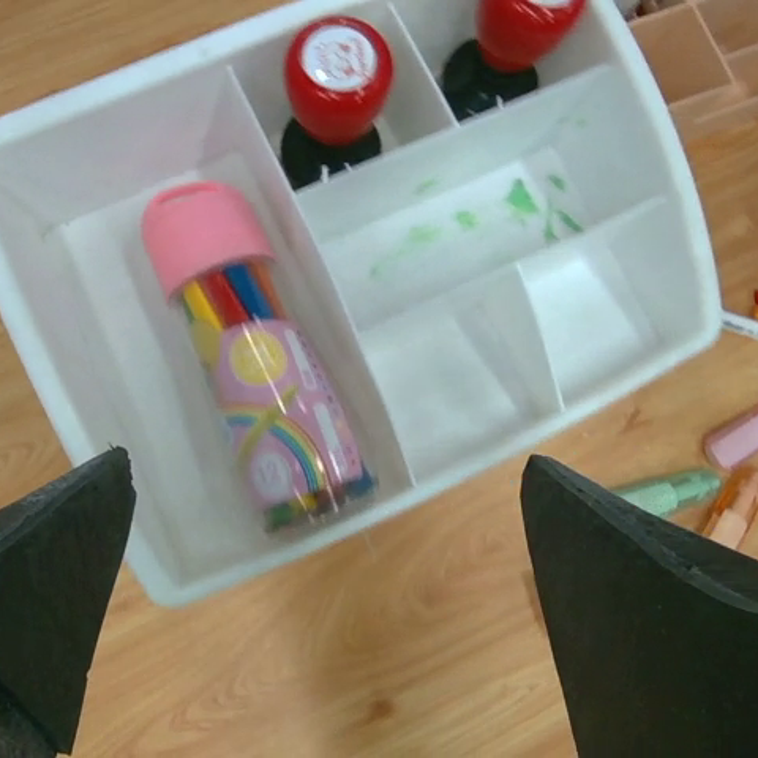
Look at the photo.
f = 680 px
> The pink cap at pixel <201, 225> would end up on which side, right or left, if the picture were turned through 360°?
left
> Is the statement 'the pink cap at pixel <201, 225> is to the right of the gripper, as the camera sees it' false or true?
false
